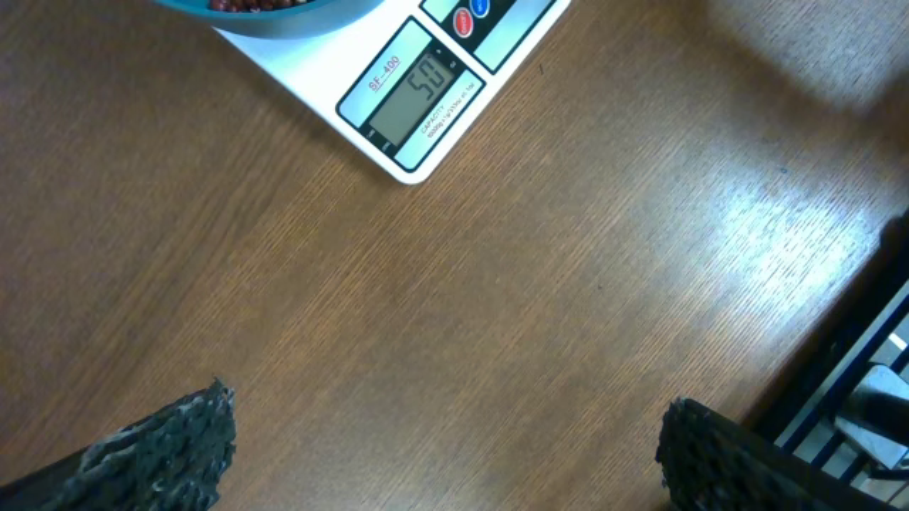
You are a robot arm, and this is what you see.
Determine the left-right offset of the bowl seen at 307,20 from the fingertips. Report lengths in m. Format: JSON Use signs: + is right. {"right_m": -0.063}
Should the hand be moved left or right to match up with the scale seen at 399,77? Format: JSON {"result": "left"}
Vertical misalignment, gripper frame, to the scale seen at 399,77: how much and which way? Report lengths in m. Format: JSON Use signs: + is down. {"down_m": -0.049}
